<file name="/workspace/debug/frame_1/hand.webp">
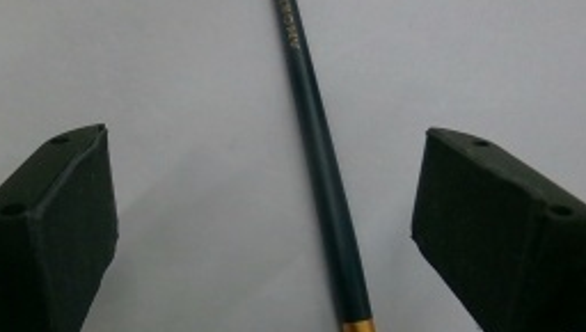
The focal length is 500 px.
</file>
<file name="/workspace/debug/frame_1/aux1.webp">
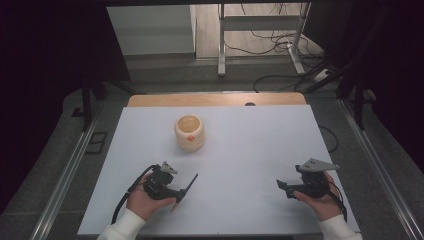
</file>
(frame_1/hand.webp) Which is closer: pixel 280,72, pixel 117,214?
pixel 117,214
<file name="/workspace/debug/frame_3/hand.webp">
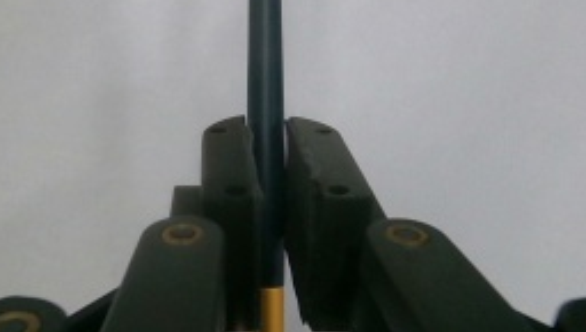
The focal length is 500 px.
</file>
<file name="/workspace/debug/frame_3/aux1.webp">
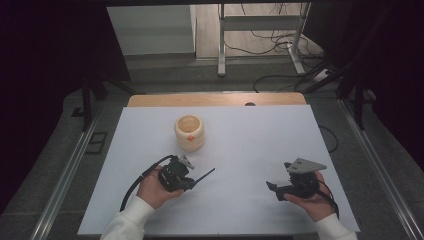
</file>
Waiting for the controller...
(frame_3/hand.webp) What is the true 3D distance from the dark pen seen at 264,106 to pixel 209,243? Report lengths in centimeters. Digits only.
4.4
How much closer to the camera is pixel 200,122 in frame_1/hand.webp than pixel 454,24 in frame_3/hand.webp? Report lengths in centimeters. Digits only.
4.6
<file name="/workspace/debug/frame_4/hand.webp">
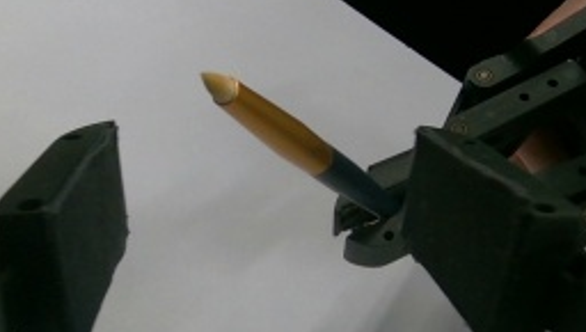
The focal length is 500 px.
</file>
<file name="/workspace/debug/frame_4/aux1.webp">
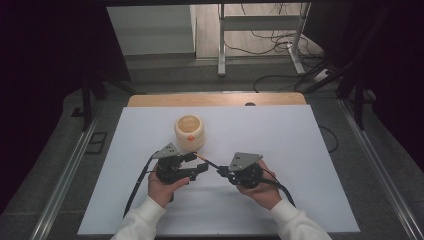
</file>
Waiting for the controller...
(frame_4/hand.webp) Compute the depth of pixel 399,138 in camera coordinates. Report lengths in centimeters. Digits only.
38.7
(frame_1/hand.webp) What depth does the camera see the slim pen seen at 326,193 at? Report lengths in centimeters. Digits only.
13.1
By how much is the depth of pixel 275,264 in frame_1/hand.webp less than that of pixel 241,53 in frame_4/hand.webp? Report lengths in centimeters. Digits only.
25.3
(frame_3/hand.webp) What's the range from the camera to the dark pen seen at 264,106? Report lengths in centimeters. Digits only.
11.0
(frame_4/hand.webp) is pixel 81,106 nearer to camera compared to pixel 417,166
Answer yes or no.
No.
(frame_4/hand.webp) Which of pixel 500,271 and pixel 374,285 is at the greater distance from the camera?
pixel 374,285
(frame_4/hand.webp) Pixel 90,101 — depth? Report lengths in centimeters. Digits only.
27.0
